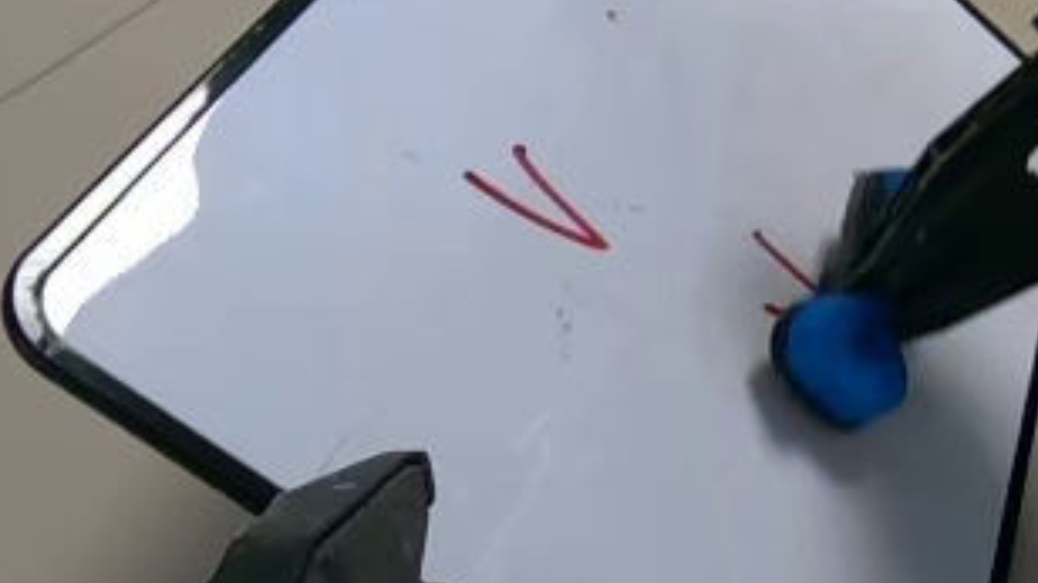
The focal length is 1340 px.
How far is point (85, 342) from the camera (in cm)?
21.1
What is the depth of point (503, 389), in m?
0.257
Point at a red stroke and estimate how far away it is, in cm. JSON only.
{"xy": [581, 230], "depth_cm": 28.8}
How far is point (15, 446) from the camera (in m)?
0.351
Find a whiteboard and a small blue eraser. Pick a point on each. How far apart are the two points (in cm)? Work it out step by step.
Whiteboard: pixel (460, 224), depth ≈ 26.8 cm
Small blue eraser: pixel (834, 348), depth ≈ 30.4 cm
Difference in the image plane ≈ 8.2 cm
Depth difference = 30.4 − 26.8 = 3.6 cm
Straight-line distance = √(difference in the image plane² + depth difference²) = √(8.2² + 3.6²) = 9.0 cm
